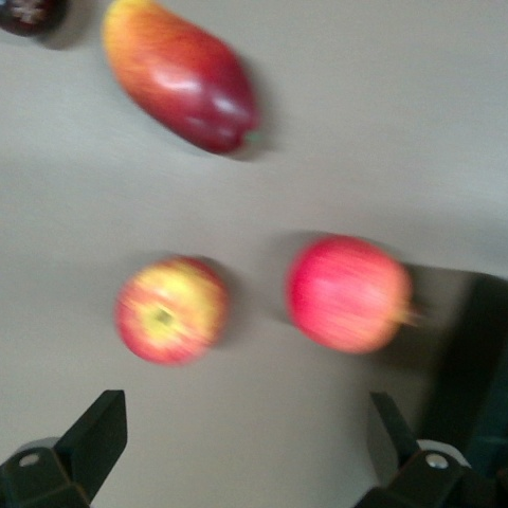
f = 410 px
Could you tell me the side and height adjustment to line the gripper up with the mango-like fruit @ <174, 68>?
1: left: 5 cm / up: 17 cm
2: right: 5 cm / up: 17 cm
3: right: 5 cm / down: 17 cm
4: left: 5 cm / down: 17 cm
1

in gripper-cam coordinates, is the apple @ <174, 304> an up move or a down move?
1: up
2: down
1

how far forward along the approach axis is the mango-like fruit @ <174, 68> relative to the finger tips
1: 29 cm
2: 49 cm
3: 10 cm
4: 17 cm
3

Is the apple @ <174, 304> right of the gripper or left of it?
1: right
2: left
2

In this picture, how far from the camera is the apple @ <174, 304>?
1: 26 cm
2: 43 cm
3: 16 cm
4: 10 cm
1

